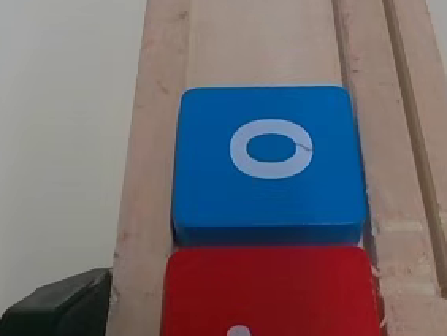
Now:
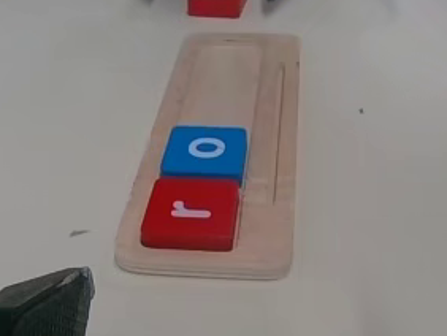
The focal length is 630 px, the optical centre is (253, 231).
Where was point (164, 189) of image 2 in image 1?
[193, 287]
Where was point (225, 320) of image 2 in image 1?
out of view
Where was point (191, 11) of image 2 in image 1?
out of view
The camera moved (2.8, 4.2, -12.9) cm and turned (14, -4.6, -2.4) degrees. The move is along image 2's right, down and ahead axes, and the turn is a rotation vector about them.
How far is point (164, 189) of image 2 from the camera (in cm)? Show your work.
In image 1: (193, 287)
Lens distortion: small
Without the rotation = (193, 287) rotated by (-14, 4.6, 2.4) degrees = (236, 447)
Disparity in y = 447 - 189 = 258 px
Pixels from centre = 447 - 231 = 216 px
Depth = (focal length * move down - pixels from centre * move ahead) / disparity = (630 * 4.2 - 216 * (-12.9)) / 258 = (2646 - (-2786.4)) / 258 = 5432.4 / 258 = 21.1 cm
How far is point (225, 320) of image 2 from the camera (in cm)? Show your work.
In image 1: out of view, so can't triangulate
Depth: about 18.3 cm
